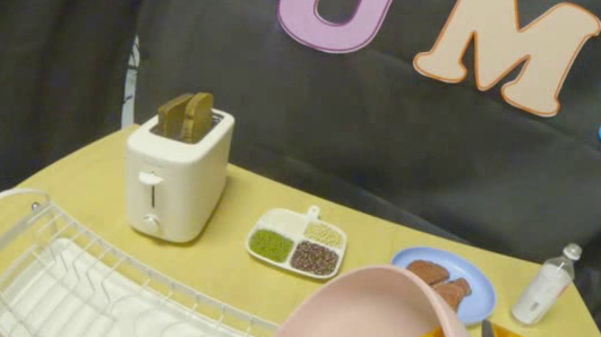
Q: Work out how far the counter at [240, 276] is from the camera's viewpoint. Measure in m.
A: Depth: 0.565 m.
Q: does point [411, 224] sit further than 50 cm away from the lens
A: yes
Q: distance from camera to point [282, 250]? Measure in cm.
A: 62.2 cm, roughly.
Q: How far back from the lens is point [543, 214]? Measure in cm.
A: I'd say 74.7 cm.
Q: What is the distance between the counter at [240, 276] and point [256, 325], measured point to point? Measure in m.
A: About 0.175 m.
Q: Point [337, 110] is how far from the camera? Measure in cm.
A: I'd say 87.2 cm.
